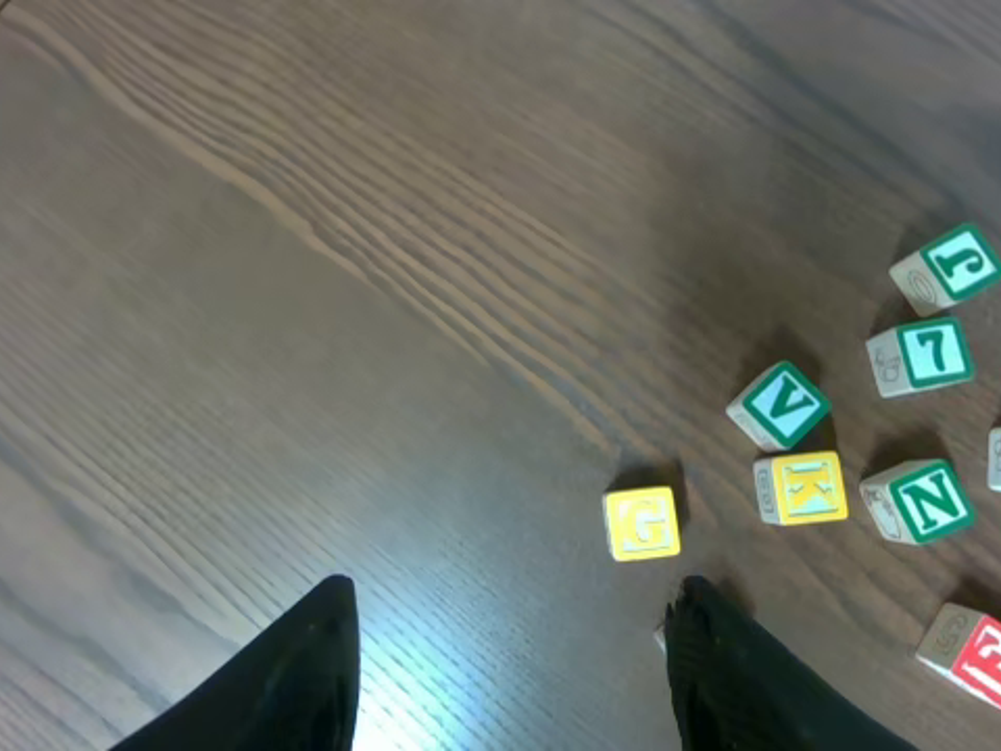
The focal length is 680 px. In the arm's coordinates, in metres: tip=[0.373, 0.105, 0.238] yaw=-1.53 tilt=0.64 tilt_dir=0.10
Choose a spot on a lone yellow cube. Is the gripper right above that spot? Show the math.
Lone yellow cube: pixel (641, 520)
Going straight down, the gripper lands at: (526, 535)
Offset right in the picture ~ 0.051 m
Offset up in the picture ~ 0.008 m
Picture right, in the arm's axes = (cos(yaw), sin(yaw)) = (cos(-1.53), sin(-1.53)) = (0.041, -0.999)
Picture up, in the arm's axes = (-sin(yaw), cos(yaw)) = (0.999, 0.041)
Move = offset right * picture right + offset up * picture up = 0.051 * (0.041, -0.999) + 0.008 * (0.999, 0.041) = (0.010, -0.051) m
New position = tip + move = (0.373, 0.105) + (0.010, -0.051) = (0.383, 0.054) m
Length of the move = sqrt(0.010**2 + (-0.051)**2) = 0.052 m
Lined up (within 0.02 m)? 0.052 >= 0.02, so no
